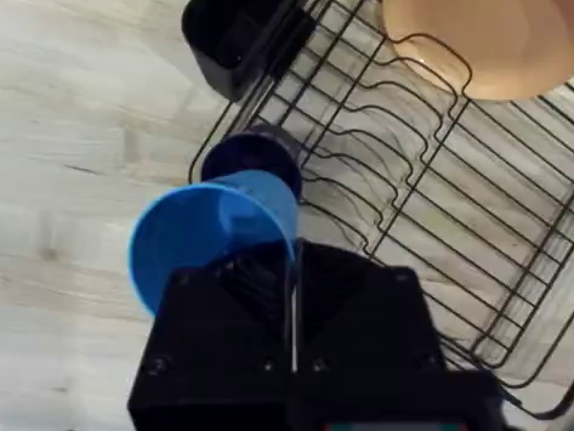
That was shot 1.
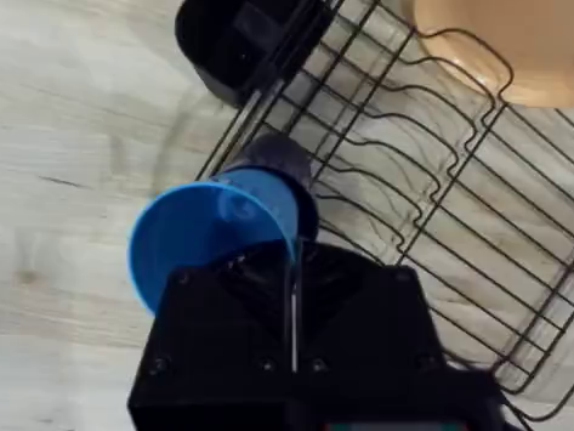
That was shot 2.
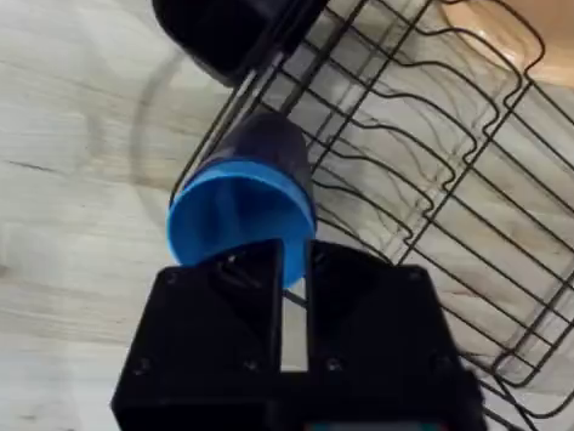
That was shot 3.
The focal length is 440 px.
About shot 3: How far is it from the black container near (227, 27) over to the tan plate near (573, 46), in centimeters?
26.6
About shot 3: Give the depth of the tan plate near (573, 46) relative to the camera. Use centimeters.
32.0
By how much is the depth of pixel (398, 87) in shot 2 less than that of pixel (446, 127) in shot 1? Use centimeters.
8.2
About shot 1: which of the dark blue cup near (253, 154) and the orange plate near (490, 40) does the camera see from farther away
orange plate
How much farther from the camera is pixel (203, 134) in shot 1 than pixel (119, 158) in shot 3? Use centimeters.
10.0
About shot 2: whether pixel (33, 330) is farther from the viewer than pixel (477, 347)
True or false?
false
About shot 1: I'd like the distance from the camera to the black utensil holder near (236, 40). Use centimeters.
41.1
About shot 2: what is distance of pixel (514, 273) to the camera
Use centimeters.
44.8
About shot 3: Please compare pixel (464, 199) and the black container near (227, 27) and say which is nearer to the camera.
black container near (227, 27)
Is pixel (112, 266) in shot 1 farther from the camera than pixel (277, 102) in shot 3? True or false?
true
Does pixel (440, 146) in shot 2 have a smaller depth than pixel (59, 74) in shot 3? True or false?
false
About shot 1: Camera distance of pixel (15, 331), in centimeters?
42.1
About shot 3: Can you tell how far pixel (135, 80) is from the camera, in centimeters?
32.4
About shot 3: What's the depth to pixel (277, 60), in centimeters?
33.3
